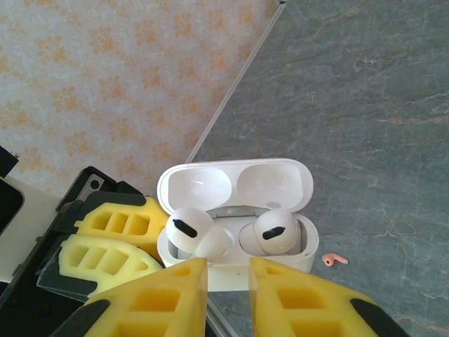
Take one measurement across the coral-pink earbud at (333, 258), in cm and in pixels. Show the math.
Physical size ≈ 2.7 cm
Endpoints: (323, 260), (343, 257)
Apparent size = √((343 − 323)² + (260 − 257)²) = 20 px
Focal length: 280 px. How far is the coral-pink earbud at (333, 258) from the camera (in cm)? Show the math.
Distance from the camera = focal length × physical size / apparent size = 280 × 2.7 / 20 = 37.8 cm
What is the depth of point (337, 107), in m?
0.47
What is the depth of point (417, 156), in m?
0.36
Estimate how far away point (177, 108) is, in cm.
70.6
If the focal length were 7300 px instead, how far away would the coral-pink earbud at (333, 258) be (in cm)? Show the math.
Distance from the camera = focal length × physical size / apparent size = 7300 × 2.7 / 20 = 985.5 cm
